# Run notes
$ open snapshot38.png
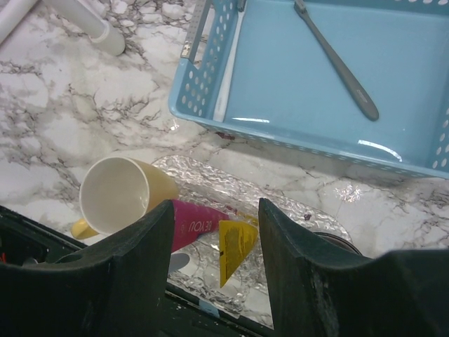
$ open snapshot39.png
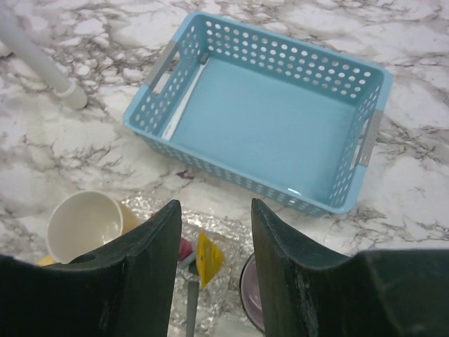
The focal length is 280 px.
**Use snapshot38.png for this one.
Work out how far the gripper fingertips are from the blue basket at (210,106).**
24.2 cm

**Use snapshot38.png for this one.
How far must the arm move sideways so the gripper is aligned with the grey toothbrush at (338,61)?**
14.2 cm right

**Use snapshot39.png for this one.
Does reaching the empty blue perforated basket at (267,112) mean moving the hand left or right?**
right

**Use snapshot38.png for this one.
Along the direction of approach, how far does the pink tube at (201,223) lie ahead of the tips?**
4.6 cm

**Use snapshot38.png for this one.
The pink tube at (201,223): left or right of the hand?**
left

